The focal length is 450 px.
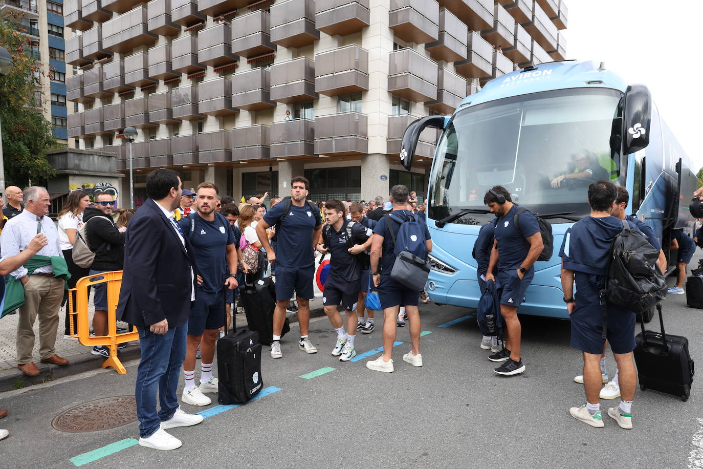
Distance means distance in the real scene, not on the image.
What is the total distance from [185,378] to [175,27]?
33.5 m

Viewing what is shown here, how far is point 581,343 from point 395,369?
1921 mm

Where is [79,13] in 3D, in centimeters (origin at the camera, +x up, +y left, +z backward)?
(1846, 2274, -3759)

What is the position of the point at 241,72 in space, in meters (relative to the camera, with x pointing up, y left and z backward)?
(9.81, 6.70, -27.31)

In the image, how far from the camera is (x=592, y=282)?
3486 millimetres

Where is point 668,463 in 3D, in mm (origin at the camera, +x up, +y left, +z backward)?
(-1517, -2105, -2986)

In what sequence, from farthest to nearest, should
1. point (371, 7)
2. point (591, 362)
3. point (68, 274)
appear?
point (371, 7) > point (68, 274) > point (591, 362)

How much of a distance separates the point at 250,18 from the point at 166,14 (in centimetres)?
826

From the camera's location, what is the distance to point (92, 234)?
5.11 m

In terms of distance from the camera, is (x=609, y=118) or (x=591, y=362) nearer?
(x=591, y=362)

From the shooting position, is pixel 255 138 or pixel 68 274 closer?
pixel 68 274

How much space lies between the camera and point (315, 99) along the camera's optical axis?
83.0 feet

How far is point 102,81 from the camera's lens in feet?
119

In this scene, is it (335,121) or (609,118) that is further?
(335,121)

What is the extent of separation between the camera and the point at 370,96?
23344 mm

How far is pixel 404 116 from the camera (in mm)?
23000

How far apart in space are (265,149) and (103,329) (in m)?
23.2

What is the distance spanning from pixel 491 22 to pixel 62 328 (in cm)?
2976

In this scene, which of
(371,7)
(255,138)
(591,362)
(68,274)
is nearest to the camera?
(591,362)

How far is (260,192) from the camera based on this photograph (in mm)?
30625

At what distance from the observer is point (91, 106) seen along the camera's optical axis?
1567 inches

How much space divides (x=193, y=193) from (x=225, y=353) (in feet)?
17.7

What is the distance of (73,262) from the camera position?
18.1 feet
